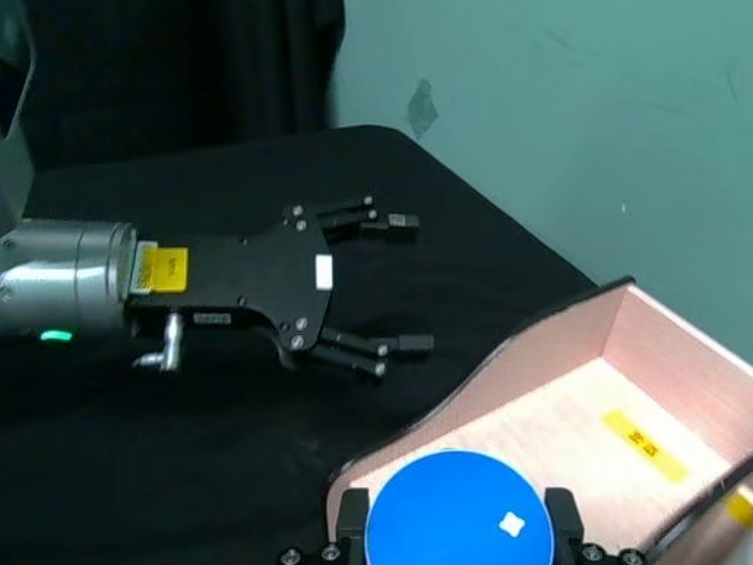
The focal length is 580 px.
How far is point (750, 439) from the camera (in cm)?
27.8
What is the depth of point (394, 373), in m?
0.440
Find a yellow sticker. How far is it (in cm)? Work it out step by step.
Pixel: (168, 268)
Edge pixels: (139, 269), (187, 271)
Size in the image = √((187 − 139)² + (271 − 269)²) = 48 px
True size ≈ 2.2 cm
Distance from the camera = focal length × true size / size in the image = 580 × 2.2 / 48 = 26.6 cm
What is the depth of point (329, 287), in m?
0.294
